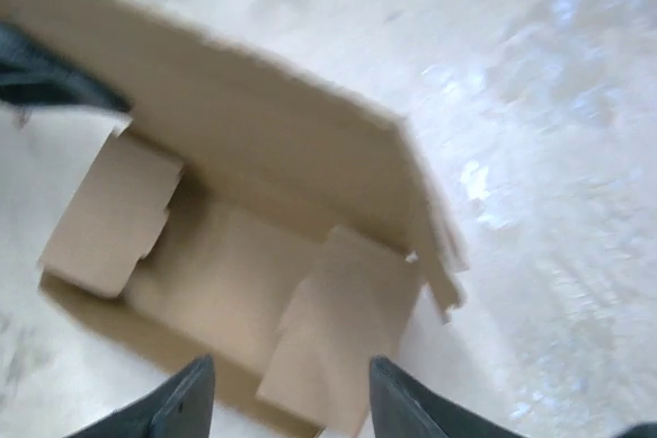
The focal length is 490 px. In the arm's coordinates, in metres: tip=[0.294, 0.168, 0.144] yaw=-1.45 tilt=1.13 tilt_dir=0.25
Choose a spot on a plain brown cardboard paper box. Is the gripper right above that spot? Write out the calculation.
Plain brown cardboard paper box: at (255, 212)
Going straight down, the gripper lands at: (338, 376)
Error right in the picture ≈ -0.059 m
Error up in the picture ≈ 0.107 m
Picture right, in the arm's axes = (cos(yaw), sin(yaw)) = (cos(-1.45), sin(-1.45)) = (0.121, -0.993)
Picture up, in the arm's axes = (-sin(yaw), cos(yaw)) = (0.993, 0.121)
Move = error right · picture right + error up · picture up = -0.059 · (0.121, -0.993) + 0.107 · (0.993, 0.121) = (0.099, 0.072) m
Target = tip + move = (0.294, 0.168) + (0.099, 0.072) = (0.393, 0.240) m
Length of the move = √(0.099² + 0.072²) = 0.122 m
Lined up (within 0.02 m)? 0.122 ≥ 0.02, so no
